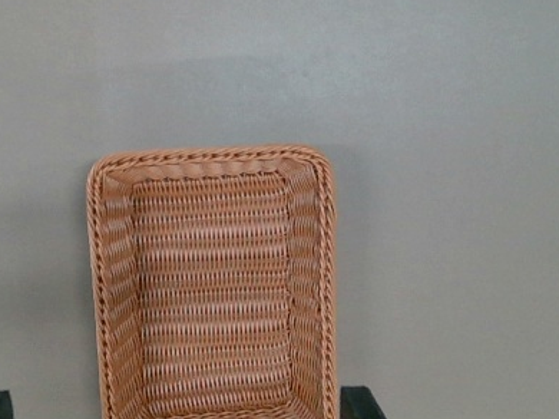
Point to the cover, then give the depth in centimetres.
Not in this picture

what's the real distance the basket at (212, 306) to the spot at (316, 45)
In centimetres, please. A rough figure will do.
31

